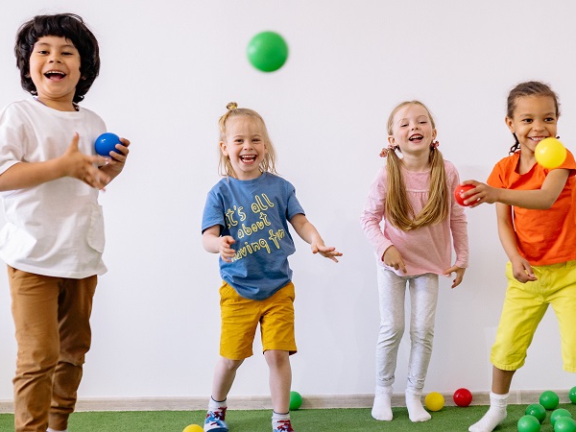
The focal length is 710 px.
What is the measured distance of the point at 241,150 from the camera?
2556 millimetres

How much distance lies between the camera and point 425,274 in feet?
9.00

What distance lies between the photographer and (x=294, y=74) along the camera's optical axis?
295 cm

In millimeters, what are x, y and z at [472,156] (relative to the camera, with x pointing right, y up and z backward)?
(764, 244, -2922)

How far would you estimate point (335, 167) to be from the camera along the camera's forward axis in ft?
9.67

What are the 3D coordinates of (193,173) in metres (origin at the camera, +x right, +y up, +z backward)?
(-0.39, 0.18, -2.95)

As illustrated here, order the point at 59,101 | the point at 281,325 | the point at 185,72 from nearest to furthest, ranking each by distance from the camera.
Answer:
the point at 59,101
the point at 281,325
the point at 185,72

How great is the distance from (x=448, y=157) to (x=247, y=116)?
89cm

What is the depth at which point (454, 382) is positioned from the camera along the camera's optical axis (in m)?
2.95

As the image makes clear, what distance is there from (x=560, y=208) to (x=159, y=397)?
174 centimetres

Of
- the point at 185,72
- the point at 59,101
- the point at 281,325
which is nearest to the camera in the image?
the point at 59,101

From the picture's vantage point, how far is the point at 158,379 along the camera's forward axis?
2974 mm

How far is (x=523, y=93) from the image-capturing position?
240 cm

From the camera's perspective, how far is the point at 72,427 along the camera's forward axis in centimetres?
270

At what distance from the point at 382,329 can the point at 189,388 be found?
85cm

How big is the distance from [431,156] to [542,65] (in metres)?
0.65

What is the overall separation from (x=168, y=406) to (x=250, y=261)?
33.3 inches

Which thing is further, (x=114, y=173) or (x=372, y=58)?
(x=372, y=58)

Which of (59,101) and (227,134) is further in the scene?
(227,134)

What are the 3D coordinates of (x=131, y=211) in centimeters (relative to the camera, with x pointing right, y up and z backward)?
(-65, 2, -296)

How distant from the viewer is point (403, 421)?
2.69m

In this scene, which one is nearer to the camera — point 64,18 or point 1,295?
point 64,18

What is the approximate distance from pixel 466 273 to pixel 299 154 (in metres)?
0.86
